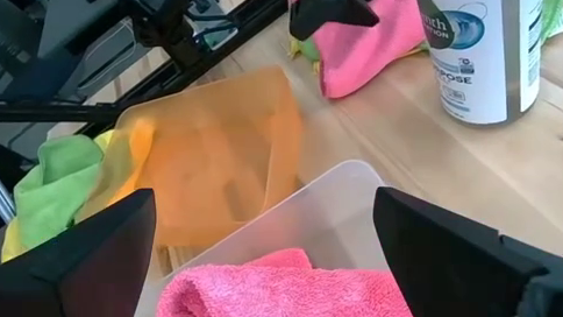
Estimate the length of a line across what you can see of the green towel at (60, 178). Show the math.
Physical size ≈ 17.1 cm
Endpoints: (21, 241), (87, 136)
Size in the image = √((87 - 21)² + (241 - 136)²) = 124 px
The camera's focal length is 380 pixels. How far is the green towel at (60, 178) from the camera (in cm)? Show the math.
Depth = focal length · physical size / size in the image = 380 · 17.1 / 124 = 52.4 cm
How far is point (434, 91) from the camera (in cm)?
37.5
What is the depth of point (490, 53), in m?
0.259
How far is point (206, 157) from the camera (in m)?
0.497
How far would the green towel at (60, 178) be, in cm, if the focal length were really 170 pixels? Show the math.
Depth = focal length · physical size / size in the image = 170 · 17.1 / 124 = 23.4 cm
